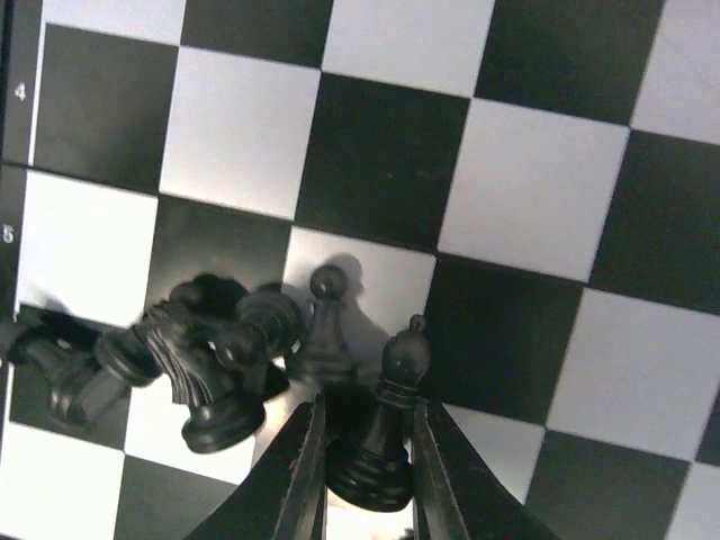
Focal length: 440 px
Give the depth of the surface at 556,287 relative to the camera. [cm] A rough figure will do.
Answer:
9 centimeters
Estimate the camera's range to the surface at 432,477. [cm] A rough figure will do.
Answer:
7 centimeters
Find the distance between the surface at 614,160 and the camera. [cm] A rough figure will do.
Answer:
9 centimeters
